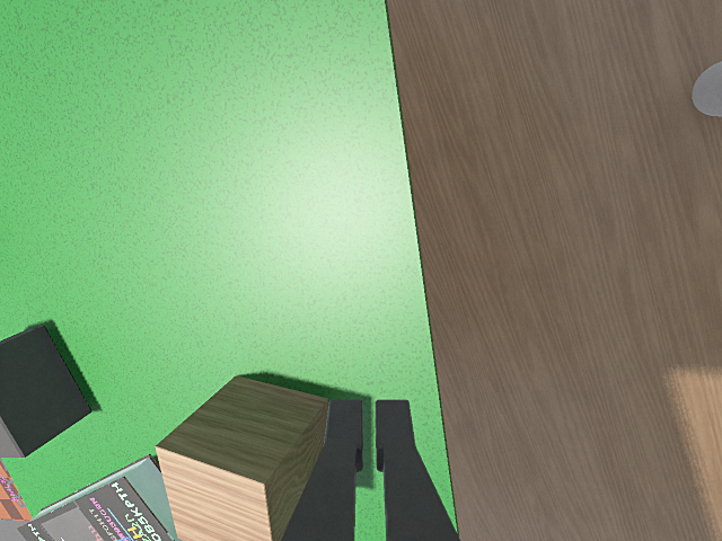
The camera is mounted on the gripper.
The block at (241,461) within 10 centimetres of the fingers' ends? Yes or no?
yes
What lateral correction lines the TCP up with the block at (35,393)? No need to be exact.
21 centimetres to the left
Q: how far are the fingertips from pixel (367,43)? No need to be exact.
around 12 centimetres
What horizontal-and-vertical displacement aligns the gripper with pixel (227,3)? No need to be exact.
5 centimetres to the left, 12 centimetres up
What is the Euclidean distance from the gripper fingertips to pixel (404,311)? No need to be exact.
around 6 centimetres
